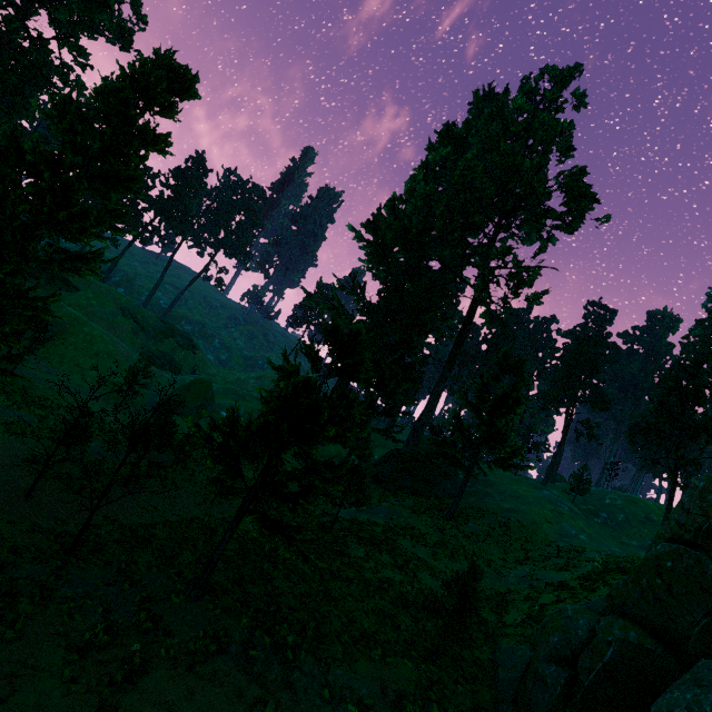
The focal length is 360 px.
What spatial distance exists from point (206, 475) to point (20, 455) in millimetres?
11588

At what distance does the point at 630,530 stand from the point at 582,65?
61.2 metres

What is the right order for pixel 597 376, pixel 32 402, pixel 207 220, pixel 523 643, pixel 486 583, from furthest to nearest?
1. pixel 207 220
2. pixel 597 376
3. pixel 32 402
4. pixel 486 583
5. pixel 523 643

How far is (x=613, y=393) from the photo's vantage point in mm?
73312

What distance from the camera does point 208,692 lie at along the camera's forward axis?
30.1 ft

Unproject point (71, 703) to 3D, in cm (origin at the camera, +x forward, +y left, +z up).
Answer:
(837, 668, -817)

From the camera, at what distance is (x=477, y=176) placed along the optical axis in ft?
122

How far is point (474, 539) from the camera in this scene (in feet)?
92.7

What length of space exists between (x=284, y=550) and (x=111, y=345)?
4712cm

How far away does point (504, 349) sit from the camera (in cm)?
3303

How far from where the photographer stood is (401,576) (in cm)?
1850

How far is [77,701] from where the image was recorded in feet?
27.7

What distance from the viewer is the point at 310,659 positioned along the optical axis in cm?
1097

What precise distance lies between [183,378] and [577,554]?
50.3m

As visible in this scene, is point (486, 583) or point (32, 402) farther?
point (32, 402)

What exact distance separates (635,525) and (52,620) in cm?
6190

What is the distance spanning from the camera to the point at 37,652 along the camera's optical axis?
370 inches

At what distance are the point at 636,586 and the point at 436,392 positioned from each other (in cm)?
3078

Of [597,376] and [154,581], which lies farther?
[597,376]

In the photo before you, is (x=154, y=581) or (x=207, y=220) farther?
(x=207, y=220)

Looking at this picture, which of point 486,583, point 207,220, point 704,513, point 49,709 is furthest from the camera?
point 207,220

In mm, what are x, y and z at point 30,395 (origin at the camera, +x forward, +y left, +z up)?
(28906, 26422, -3207)

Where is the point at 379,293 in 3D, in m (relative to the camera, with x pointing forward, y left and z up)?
(42.88, -2.88, 7.57)
